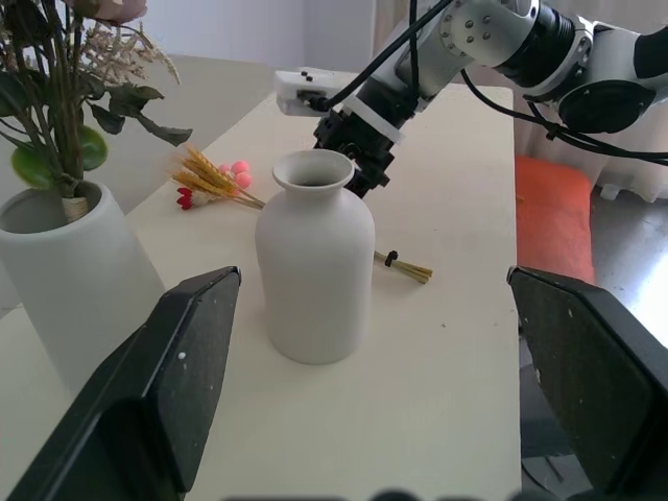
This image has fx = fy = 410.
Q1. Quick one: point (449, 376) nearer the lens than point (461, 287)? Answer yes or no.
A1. Yes

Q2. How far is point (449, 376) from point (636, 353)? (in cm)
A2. 23.4

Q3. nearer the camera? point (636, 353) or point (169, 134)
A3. point (636, 353)

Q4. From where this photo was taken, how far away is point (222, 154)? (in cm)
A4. 52.2

